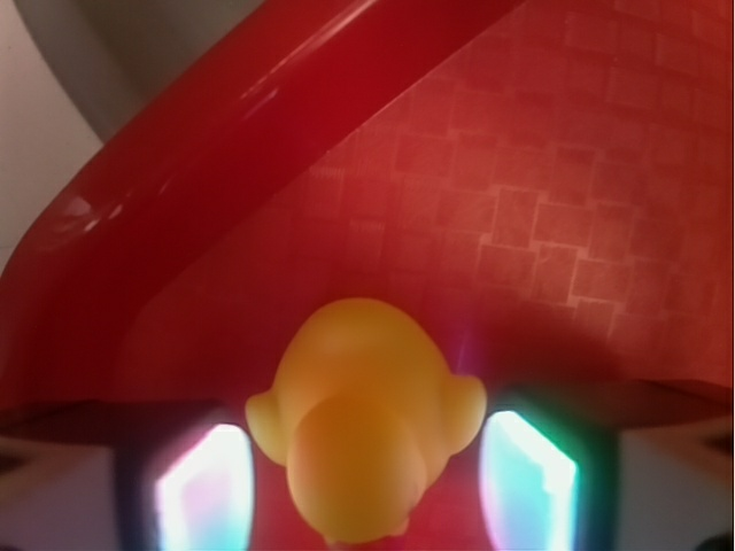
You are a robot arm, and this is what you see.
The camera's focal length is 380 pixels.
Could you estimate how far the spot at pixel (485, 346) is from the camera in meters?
0.068

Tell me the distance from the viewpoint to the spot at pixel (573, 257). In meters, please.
0.064

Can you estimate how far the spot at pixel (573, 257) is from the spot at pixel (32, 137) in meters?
0.112

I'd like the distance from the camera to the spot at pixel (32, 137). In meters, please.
0.076

